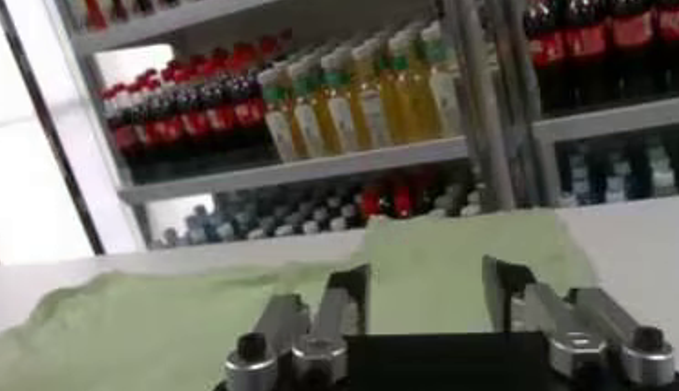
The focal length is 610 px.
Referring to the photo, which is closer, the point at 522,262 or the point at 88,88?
the point at 522,262

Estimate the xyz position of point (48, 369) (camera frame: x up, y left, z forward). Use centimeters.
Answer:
(-14.2, 23.6, 54.1)

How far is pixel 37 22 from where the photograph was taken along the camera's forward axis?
2315 mm

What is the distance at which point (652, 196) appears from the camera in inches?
37.95

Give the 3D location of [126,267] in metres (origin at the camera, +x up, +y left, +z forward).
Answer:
(-0.080, 0.238, 0.730)

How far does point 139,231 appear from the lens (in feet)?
7.92

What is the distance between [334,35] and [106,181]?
1.39 meters

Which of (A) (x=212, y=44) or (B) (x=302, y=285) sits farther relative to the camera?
(A) (x=212, y=44)

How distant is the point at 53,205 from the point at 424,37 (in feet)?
6.87

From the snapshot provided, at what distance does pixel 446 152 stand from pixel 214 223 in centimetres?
65.0

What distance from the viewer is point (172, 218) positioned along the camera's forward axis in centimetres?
236.3

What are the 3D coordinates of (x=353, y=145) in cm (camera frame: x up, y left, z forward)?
(9.8, -3.0, 118.1)

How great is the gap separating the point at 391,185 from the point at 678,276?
0.92 m

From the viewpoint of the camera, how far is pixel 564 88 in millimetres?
980

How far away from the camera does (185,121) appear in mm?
1336

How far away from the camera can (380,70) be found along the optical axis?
113.3cm

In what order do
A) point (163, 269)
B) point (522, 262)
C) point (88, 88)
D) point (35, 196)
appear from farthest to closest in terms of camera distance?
point (35, 196) > point (88, 88) > point (163, 269) > point (522, 262)

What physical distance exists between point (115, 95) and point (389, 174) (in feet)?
2.13

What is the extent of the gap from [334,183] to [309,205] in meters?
0.09

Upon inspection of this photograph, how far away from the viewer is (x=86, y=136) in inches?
95.84

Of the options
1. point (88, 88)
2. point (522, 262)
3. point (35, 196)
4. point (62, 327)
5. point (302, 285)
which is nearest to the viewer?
point (522, 262)

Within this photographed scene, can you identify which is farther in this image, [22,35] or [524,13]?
[22,35]

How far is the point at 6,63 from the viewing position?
8.058 ft
